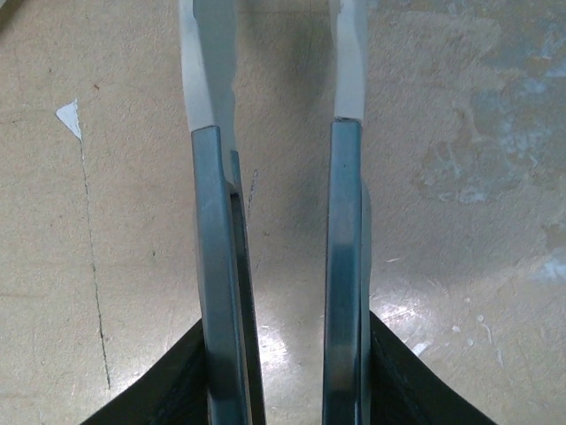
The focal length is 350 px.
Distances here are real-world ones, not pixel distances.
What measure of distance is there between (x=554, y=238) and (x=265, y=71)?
4.81 inches

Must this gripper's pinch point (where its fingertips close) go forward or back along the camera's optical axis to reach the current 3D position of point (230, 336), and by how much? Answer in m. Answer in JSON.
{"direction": "back", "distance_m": 0.019}

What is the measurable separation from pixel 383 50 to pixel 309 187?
0.181 ft

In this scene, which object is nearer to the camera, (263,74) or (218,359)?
(218,359)

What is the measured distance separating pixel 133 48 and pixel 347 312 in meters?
0.120

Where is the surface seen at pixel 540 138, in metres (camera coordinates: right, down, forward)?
(0.092, -0.026, 0.122)

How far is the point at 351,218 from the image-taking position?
7.8 cm

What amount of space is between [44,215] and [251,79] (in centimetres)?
9.8

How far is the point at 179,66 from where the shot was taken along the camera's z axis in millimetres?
127

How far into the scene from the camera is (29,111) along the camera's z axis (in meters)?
0.132

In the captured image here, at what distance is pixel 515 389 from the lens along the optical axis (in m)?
0.133

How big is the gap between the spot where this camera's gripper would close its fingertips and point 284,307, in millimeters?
39

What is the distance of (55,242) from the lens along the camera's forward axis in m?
0.137

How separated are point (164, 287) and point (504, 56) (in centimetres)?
15.1

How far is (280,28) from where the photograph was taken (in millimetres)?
124

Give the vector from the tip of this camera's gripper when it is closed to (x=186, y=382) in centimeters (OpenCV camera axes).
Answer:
(-2.1, 0.3, -2.5)

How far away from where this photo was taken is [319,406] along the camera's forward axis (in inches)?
5.43

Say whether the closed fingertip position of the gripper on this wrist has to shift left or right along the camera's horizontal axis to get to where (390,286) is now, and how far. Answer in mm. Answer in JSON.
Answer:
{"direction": "right", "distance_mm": 39}

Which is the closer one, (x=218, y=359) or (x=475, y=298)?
(x=218, y=359)

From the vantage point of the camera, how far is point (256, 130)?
5.04 inches

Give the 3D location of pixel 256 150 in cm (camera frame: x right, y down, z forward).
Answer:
(-1.0, -2.2, 12.9)

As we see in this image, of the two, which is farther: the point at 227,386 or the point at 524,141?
the point at 524,141

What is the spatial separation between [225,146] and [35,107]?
9.7 cm

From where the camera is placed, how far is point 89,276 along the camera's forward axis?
0.138m

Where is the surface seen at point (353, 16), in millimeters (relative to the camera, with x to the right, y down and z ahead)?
(25, -68, 121)
